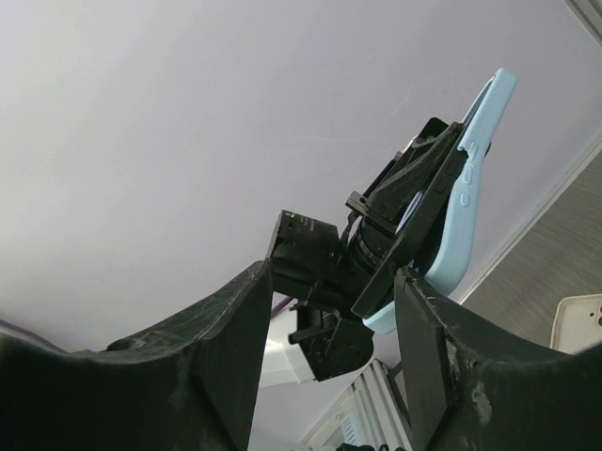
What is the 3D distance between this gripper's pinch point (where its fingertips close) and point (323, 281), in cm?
20.4

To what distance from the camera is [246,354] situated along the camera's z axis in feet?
0.357

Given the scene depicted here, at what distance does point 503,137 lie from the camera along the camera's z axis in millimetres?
694

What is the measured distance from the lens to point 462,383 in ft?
0.205

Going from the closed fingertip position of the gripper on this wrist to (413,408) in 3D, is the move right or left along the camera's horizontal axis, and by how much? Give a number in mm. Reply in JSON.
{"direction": "right", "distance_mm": 18}

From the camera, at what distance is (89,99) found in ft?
2.071

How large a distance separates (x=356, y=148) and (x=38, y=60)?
483 millimetres

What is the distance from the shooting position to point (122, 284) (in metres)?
0.730

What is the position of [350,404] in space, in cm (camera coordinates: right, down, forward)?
(10.0, 35.9, 80.4)

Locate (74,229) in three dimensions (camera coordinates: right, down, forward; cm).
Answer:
(-36.4, 0.7, 69.3)

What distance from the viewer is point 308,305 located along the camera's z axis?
357mm

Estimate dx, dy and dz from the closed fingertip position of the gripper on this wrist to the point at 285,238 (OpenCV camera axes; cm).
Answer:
(-2.4, -0.7, 19.4)

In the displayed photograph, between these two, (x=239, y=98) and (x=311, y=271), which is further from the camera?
(x=239, y=98)

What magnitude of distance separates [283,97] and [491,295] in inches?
18.50

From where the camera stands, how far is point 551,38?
0.643 metres

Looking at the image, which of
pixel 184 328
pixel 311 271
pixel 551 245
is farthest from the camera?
pixel 551 245

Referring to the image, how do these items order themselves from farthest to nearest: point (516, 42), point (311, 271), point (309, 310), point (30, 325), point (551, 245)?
1. point (30, 325)
2. point (516, 42)
3. point (551, 245)
4. point (309, 310)
5. point (311, 271)

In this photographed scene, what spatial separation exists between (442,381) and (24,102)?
72.8cm

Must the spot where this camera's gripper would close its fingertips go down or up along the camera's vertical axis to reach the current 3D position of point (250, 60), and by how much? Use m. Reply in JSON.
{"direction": "up", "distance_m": 0.268}

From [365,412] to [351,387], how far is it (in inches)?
3.46

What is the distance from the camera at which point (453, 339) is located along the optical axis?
0.076 meters

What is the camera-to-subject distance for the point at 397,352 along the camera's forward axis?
808mm

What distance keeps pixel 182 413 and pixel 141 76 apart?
64.9 centimetres

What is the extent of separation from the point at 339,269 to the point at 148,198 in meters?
0.445

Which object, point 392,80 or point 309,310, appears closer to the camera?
point 309,310

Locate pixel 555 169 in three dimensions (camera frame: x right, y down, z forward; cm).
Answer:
(48.0, -10.6, 72.0)

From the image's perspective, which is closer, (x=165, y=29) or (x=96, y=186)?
(x=165, y=29)
